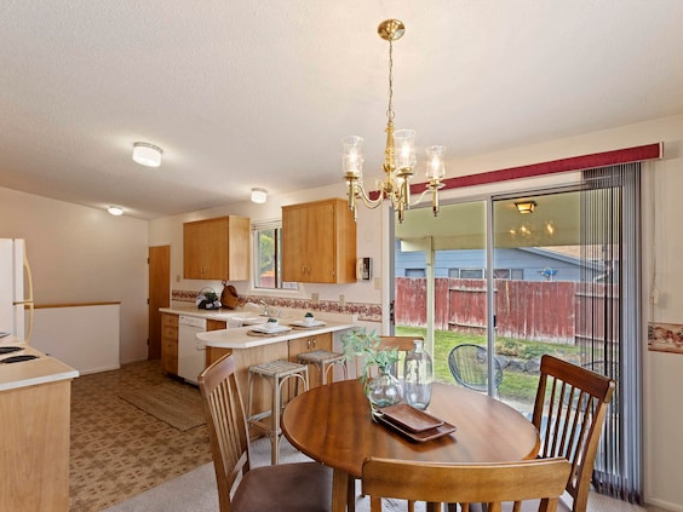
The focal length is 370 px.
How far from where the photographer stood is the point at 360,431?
144 cm

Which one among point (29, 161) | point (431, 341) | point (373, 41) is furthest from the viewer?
point (29, 161)

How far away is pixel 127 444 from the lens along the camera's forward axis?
3092 mm

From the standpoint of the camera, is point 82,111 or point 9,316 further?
point 9,316

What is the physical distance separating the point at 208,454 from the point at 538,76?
338 cm

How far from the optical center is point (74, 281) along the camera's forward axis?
19.3 feet

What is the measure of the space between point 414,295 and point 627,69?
2261mm

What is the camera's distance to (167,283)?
6.23m

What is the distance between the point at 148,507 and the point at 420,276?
2.60 m

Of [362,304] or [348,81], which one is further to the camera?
[362,304]

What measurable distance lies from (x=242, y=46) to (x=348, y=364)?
2844 mm

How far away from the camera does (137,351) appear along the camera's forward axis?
247 inches

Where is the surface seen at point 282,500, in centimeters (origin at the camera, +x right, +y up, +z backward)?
(-23, -98, -150)

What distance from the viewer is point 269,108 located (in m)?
2.47

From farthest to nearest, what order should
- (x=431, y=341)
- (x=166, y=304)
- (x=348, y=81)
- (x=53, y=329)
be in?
(x=166, y=304) > (x=53, y=329) > (x=431, y=341) > (x=348, y=81)

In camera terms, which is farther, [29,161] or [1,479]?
[29,161]

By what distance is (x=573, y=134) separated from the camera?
247 cm

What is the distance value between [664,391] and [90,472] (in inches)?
151

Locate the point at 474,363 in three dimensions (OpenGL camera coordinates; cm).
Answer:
(113, -91, -307)

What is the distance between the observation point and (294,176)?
3779mm

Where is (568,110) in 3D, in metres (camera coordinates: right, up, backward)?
(1.38, 0.88, -2.18)

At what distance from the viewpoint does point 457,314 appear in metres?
3.18

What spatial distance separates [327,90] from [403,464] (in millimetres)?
2004
